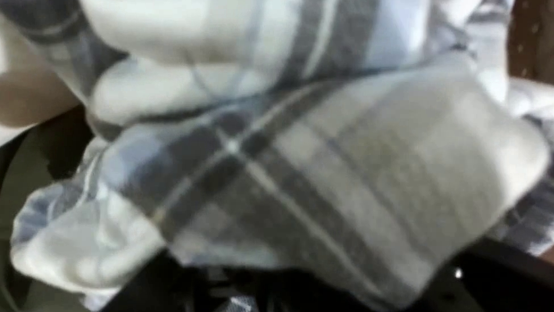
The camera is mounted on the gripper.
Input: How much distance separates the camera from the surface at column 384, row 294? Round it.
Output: ~8 centimeters
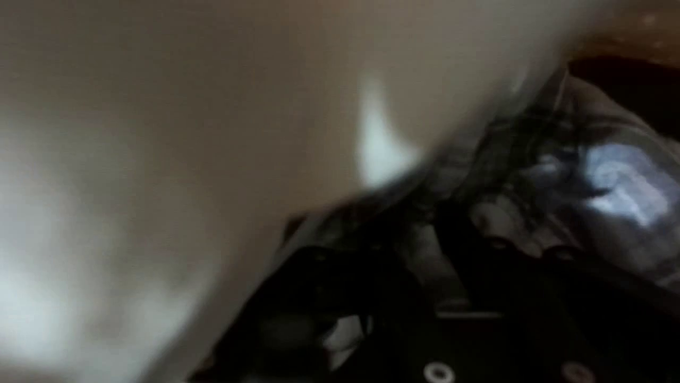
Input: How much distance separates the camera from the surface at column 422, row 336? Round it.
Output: ~8 centimeters
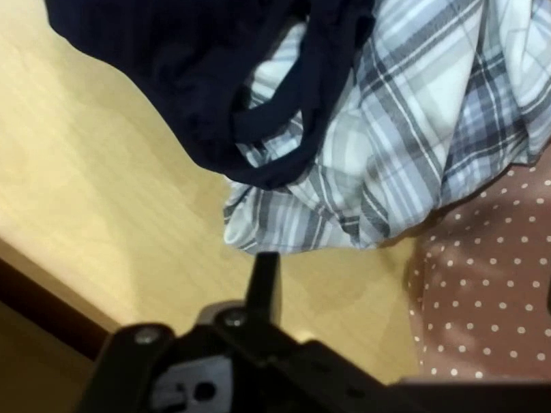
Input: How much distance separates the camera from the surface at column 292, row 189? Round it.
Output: ~35 centimeters
